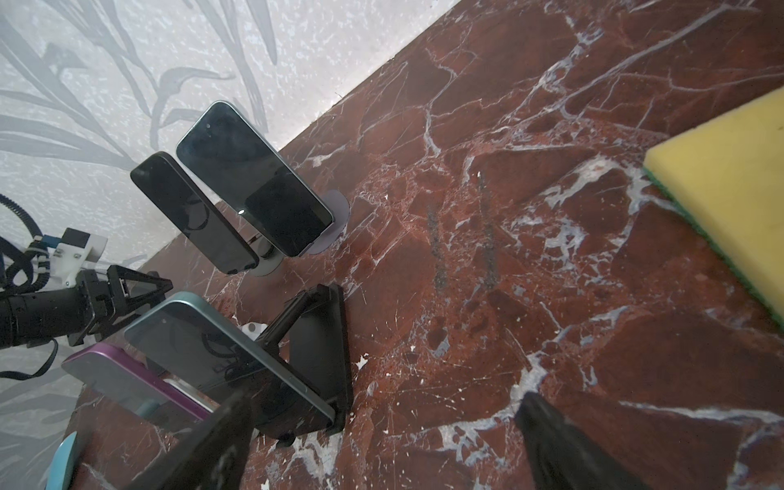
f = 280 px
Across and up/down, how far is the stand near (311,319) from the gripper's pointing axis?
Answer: left by 7.1 centimeters / down by 10.8 centimeters
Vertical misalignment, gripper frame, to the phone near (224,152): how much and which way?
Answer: up by 4.5 centimeters
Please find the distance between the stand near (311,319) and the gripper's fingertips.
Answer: 21.3 centimeters
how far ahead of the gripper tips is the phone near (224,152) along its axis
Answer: 20.7 centimeters
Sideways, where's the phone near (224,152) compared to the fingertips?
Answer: left by 14.3 centimeters
